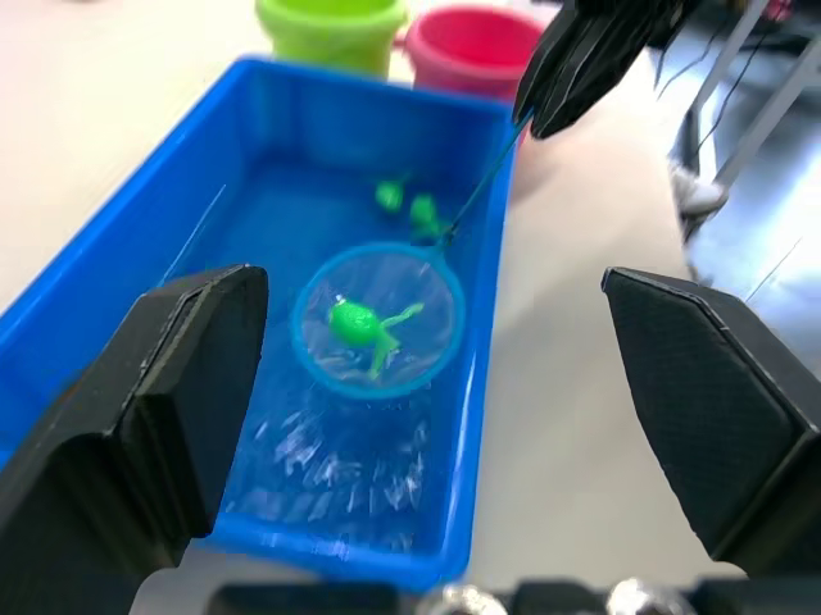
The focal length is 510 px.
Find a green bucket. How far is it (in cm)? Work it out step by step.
Pixel: (347, 35)
Edges: (272, 39), (393, 39)
Size in pixels = 393 - 272 = 121 px
True size ≈ 8.5 cm
Depth = focal length * true size / size in pixels = 510 * 8.5 / 121 = 35.8 cm
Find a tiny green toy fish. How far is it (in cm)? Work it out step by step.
Pixel: (354, 323)
Edges: (337, 304), (398, 341)
Size in pixels = sqrt((398 - 337)^2 + (341 - 304)^2) = 71 px
True size ≈ 3.4 cm
Depth = focal length * true size / size in pixels = 510 * 3.4 / 71 = 24.4 cm
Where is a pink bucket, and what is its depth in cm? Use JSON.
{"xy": [471, 50], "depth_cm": 38.7}
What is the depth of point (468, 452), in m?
0.190
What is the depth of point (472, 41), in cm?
38.3
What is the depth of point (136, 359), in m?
0.060
